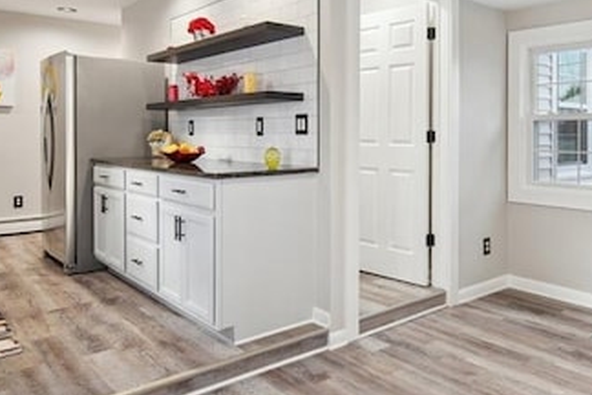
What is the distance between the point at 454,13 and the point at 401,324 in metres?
2.21

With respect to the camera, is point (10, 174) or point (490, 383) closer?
point (490, 383)

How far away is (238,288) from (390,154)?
1.73 m

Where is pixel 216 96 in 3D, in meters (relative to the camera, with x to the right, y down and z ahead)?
(-0.57, -0.77, 4.29)

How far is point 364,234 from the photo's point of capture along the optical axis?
475 cm

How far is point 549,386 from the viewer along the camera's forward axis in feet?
9.15

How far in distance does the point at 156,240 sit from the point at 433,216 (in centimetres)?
194

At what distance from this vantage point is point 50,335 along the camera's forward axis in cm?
362

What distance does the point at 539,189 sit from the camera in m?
4.17

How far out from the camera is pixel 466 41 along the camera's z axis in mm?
3974

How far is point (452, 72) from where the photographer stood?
12.8ft

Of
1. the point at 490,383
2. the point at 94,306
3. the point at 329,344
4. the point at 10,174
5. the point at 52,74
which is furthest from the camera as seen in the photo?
the point at 10,174

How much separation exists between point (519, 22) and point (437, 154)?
4.24 ft

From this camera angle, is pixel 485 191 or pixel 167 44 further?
pixel 167 44

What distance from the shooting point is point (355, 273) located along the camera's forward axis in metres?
3.48

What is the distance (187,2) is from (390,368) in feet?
11.6

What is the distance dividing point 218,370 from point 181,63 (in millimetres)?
2963

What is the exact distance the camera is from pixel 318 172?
353cm

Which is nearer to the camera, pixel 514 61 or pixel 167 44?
pixel 514 61

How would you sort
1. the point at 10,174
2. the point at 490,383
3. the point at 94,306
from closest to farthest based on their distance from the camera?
the point at 490,383 < the point at 94,306 < the point at 10,174

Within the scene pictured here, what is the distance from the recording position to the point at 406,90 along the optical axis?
4.21m

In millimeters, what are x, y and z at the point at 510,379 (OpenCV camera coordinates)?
(1123, 940, 2897)

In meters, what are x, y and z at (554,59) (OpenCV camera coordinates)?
(2.00, -1.06, 4.04)
